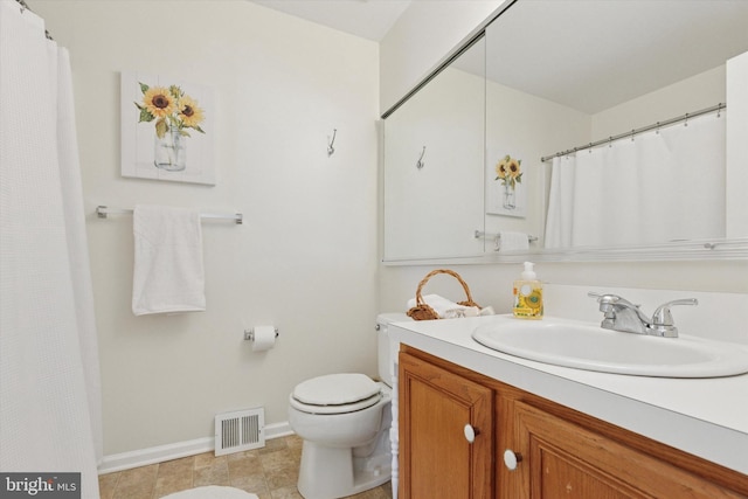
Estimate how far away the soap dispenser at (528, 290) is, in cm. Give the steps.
Edge pixels: (527, 261), (528, 319)
Actual size ~ 17.3 cm
Apparent size = sqrt((528 - 527)**2 + (319 - 261)**2) = 58 px
Focal length ~ 350 px
Distance from the camera = focal length * actual size / apparent size = 350 * 17.3 / 58 = 104.4 cm
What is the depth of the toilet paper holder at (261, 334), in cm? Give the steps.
Edge pixels: (243, 335), (278, 335)
Actual size ~ 18.9 cm
Apparent size = 278 - 243 = 35 px
Distance from the camera = focal length * actual size / apparent size = 350 * 18.9 / 35 = 189.0 cm
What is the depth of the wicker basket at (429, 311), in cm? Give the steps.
Edge pixels: (407, 310), (481, 310)
Actual size ~ 27.2 cm
Apparent size = 481 - 407 = 74 px
Distance from the camera = focal length * actual size / apparent size = 350 * 27.2 / 74 = 128.6 cm
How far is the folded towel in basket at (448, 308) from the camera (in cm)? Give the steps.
Edge pixels: (406, 311), (480, 310)
Actual size ~ 27.7 cm
Apparent size = sqrt((480 - 406)**2 + (311 - 310)**2) = 74 px
Distance from the camera = focal length * actual size / apparent size = 350 * 27.7 / 74 = 131.0 cm
